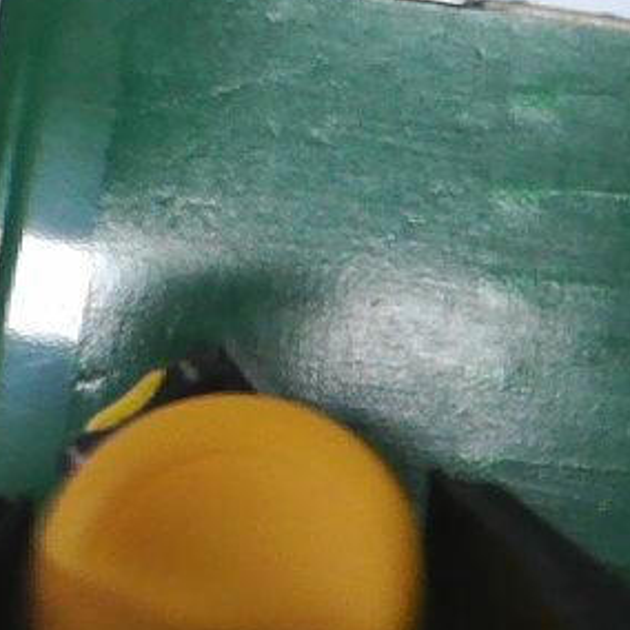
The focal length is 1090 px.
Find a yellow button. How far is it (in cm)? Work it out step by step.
Position in the image: (229, 555)
Opposite edges: (32, 595), (418, 595)
Size in pixels = 418 - 32 = 386 px
Physical size ≈ 3.7 cm
Depth = focal length · physical size / size in pixels = 1090 · 3.7 / 386 = 10.4 cm
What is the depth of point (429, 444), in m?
0.177
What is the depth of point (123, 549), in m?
0.103
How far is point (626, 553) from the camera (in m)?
0.176
